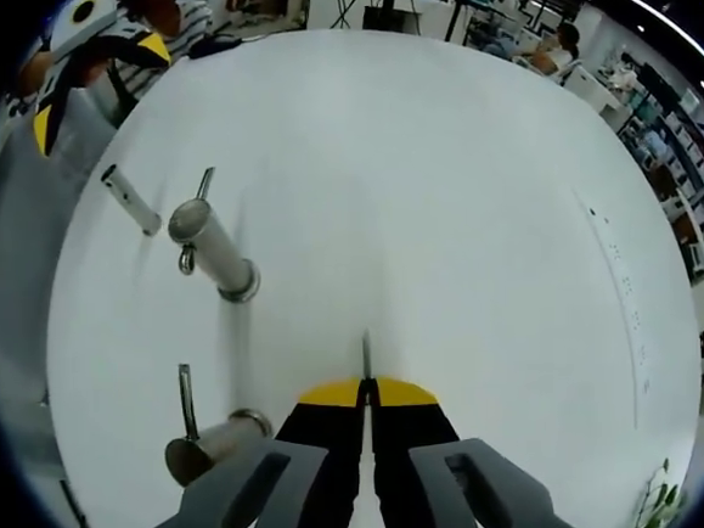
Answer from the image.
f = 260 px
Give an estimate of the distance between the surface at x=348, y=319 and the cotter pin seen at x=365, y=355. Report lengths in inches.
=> approximately 0.8 inches
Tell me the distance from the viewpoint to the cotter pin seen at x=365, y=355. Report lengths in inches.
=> approximately 5.0 inches
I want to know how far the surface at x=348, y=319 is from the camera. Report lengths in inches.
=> approximately 5.3 inches
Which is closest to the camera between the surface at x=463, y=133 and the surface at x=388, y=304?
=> the surface at x=388, y=304
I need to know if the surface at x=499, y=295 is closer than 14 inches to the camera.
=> yes
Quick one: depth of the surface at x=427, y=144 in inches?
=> approximately 7.9 inches
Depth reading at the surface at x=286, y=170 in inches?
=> approximately 6.9 inches
